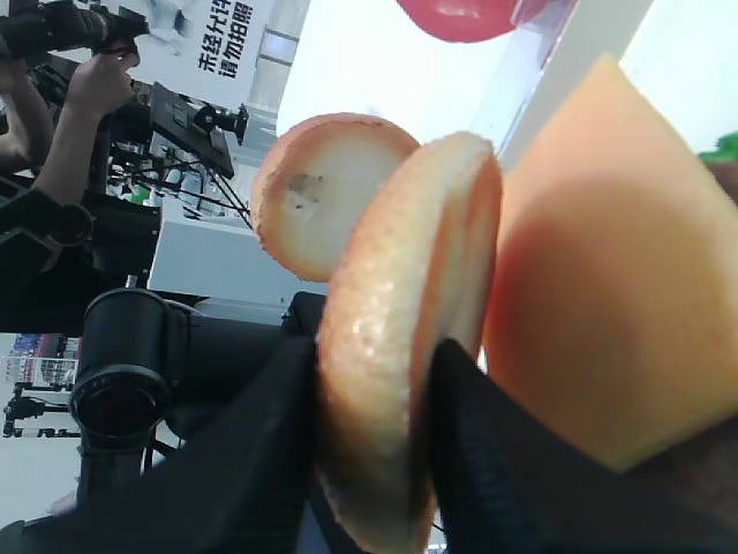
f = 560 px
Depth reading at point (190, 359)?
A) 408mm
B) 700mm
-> A
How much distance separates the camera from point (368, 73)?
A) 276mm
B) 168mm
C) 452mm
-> C
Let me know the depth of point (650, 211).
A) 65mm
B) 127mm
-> B
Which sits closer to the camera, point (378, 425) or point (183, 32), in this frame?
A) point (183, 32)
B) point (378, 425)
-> B
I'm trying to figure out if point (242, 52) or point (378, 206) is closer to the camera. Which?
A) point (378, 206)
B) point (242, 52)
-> A
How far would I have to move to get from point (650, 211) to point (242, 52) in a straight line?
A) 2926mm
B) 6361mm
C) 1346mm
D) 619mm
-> A
